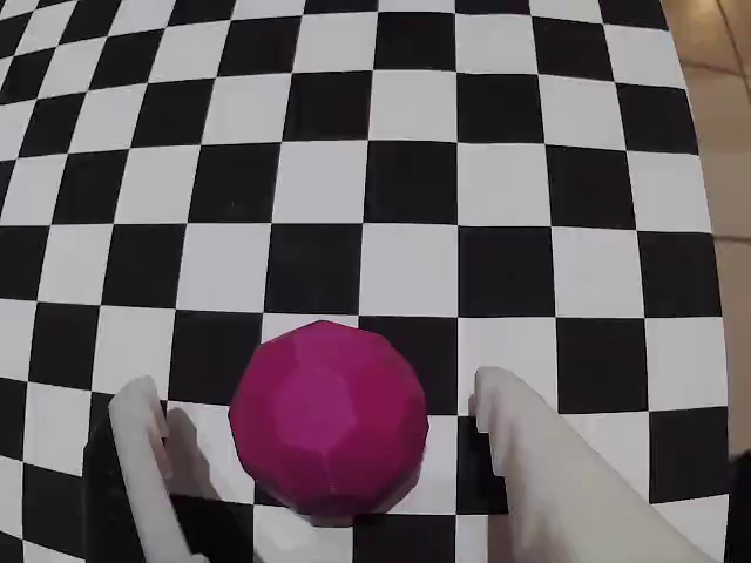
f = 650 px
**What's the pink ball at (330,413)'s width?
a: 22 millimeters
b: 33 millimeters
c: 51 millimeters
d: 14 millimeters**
b

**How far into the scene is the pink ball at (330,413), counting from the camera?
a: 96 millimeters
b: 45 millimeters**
a

